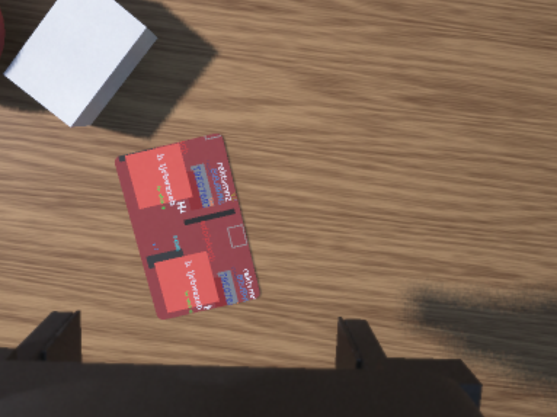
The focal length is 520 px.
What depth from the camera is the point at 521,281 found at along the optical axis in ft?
0.907

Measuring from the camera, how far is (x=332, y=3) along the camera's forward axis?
0.246 m

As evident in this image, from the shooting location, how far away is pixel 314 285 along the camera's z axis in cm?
26.9

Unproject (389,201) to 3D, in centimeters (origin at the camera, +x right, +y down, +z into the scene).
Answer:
(5.5, -0.4, 26.4)

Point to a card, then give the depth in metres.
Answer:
[188, 225], 0.258 metres

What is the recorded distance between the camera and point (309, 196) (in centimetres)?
26.1

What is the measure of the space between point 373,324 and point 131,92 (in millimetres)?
168

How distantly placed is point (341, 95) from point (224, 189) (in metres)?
0.073

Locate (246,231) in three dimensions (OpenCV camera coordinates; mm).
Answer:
(-16, 12, 262)

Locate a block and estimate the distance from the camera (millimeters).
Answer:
[80,53], 214 millimeters

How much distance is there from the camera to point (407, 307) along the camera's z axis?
27.5 cm

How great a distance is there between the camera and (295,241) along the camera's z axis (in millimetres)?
265

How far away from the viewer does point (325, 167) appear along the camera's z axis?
0.259 m

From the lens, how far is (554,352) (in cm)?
28.5
